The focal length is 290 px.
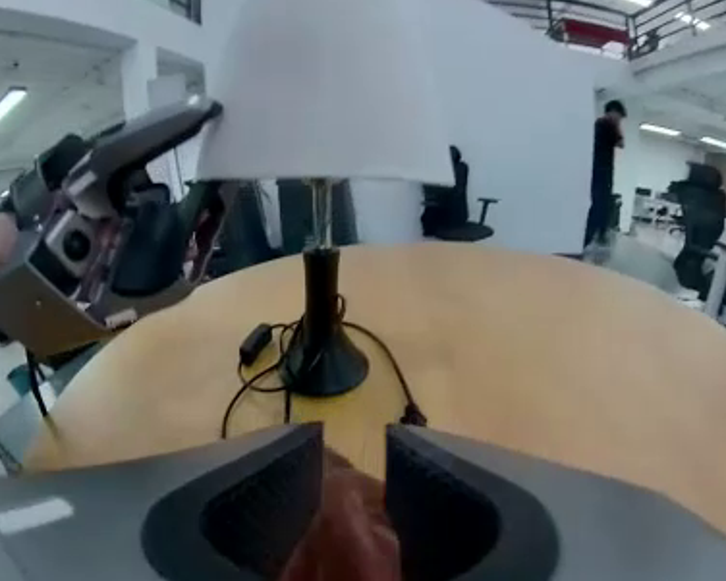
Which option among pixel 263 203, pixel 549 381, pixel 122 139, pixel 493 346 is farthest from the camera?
pixel 263 203

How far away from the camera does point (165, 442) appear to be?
0.658ft

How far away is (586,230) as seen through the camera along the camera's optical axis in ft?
8.261

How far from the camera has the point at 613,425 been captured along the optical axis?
0.648 ft

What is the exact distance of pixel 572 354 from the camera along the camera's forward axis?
298mm

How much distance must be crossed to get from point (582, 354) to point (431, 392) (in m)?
0.199

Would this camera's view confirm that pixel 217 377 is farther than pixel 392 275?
No

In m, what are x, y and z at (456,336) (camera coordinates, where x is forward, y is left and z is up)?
(0.350, -0.117, -0.058)

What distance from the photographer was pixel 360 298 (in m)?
0.461

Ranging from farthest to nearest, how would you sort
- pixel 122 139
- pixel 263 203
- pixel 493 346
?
pixel 263 203 → pixel 493 346 → pixel 122 139

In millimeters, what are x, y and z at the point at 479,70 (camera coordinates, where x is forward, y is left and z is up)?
(2010, -995, 1861)

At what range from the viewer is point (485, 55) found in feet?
6.392

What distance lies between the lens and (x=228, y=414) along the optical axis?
0.239 m

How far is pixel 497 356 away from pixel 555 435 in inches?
4.55

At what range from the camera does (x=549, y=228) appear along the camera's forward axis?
2498 millimetres

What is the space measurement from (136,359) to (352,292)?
333 mm

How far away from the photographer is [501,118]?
2.159 metres

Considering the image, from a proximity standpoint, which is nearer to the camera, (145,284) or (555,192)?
(145,284)

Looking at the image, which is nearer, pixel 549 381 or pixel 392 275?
pixel 549 381

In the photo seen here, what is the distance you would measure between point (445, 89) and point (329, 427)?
106.48 inches

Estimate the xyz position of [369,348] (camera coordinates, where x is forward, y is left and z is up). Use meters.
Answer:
(0.333, -0.008, -0.067)

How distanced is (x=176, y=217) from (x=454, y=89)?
2.691m

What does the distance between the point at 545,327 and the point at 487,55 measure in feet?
8.916
